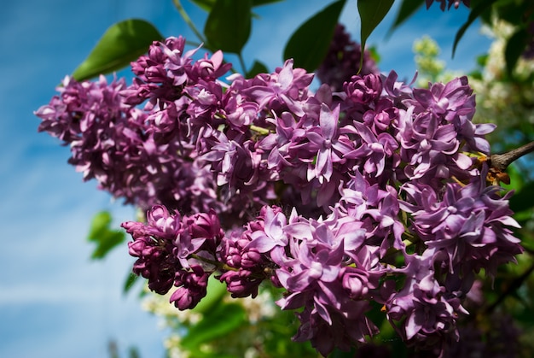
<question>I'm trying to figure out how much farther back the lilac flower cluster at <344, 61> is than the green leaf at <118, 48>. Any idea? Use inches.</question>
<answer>2.9 in</answer>
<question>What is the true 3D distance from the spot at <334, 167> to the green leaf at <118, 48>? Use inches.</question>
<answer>5.9 in</answer>
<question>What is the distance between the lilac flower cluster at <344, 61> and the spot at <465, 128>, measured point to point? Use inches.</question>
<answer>7.6 in</answer>
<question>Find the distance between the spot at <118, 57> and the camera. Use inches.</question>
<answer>14.9 in</answer>
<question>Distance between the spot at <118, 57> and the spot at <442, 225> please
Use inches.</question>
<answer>7.4 in</answer>
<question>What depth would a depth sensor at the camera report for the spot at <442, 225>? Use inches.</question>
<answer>9.9 in</answer>
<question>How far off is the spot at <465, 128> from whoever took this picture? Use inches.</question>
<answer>10.5 in</answer>
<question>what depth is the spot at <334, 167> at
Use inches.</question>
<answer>10.6 in</answer>
